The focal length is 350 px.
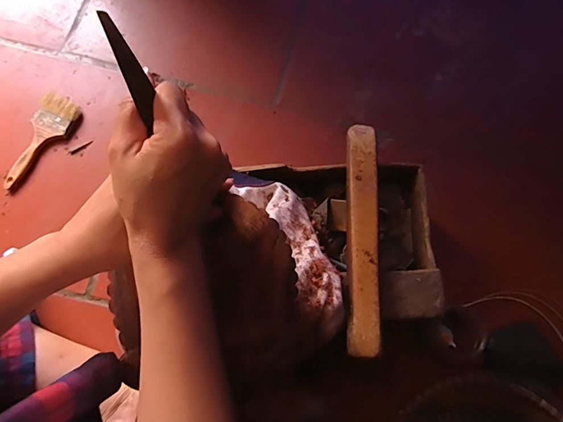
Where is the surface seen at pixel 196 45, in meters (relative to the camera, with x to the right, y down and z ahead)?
(-0.164, -0.318, 0.681)

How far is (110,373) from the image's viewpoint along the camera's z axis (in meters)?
0.282

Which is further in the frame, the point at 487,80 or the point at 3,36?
the point at 487,80

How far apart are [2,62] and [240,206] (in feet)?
2.054

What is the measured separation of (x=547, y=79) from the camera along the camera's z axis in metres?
0.773

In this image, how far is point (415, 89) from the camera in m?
0.691

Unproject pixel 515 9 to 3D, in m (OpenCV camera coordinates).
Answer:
(0.514, -0.443, 0.777)

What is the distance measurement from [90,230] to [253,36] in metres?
0.555

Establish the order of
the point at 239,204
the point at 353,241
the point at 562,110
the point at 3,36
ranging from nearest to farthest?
the point at 239,204
the point at 353,241
the point at 3,36
the point at 562,110

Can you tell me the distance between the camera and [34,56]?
658 millimetres

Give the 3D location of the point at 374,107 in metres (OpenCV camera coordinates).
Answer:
(0.179, -0.198, 0.680)

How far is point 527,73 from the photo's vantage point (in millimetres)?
791

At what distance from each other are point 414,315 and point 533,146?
56.0 cm

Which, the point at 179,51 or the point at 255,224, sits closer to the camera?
the point at 255,224

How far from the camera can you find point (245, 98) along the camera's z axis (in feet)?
2.157

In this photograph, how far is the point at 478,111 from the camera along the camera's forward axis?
2.690ft

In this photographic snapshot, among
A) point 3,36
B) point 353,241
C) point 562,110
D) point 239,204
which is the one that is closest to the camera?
point 239,204

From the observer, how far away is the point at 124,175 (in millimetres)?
226

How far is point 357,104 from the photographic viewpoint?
67.9 cm

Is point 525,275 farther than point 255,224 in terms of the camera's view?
Yes

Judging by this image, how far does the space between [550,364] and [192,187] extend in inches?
21.73

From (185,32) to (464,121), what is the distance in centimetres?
56.4

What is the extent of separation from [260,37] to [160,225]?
1.849ft
